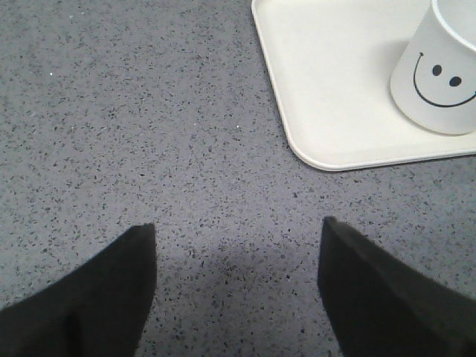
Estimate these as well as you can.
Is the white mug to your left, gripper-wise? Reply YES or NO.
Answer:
NO
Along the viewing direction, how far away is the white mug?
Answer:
About 0.271 m
